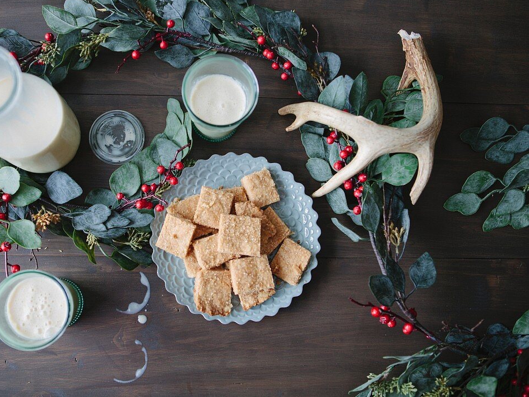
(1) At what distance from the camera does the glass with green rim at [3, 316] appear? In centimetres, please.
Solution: 62.8 cm.
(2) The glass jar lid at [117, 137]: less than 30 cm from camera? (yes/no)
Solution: No.
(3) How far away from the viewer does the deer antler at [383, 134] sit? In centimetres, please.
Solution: 65.7 cm.
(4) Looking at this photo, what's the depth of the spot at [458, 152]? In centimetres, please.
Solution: 74.0 cm.
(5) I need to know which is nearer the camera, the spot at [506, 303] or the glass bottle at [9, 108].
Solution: The glass bottle at [9, 108].
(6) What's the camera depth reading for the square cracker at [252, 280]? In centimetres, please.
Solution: 66.5 cm.
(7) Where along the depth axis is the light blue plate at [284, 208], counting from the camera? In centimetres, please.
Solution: 70.6 cm.
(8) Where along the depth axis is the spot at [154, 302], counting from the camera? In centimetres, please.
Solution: 70.3 cm.
